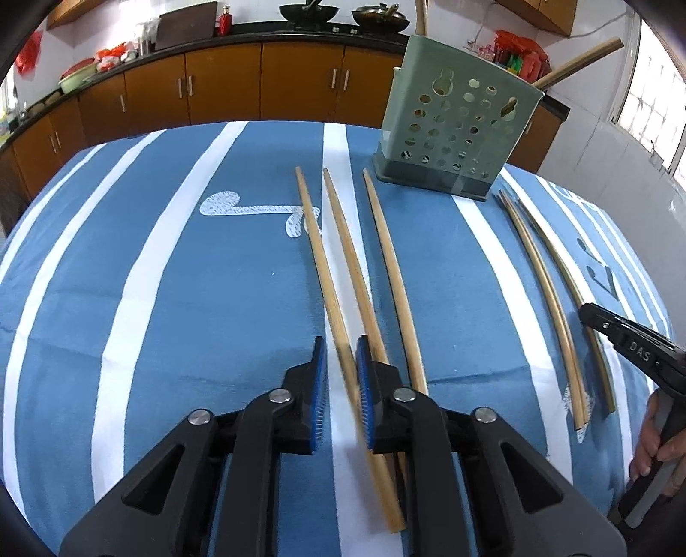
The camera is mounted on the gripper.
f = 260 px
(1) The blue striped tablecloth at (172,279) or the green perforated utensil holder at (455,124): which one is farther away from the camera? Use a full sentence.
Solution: Between the blue striped tablecloth at (172,279) and the green perforated utensil holder at (455,124), the one lying at greater depth is the green perforated utensil holder.
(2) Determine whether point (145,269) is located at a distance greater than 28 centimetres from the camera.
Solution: nope
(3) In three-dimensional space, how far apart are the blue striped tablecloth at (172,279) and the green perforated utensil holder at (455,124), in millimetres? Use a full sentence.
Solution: distance from the blue striped tablecloth at (172,279) to the green perforated utensil holder at (455,124) is roughly 250 millimetres
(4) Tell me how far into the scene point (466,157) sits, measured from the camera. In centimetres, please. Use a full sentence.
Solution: The estimated depth of point (466,157) from the camera is 21.5 centimetres.
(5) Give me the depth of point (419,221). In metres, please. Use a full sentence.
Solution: Seen from the camera, point (419,221) lies at a depth of 0.209 metres.
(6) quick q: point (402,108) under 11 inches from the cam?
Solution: yep
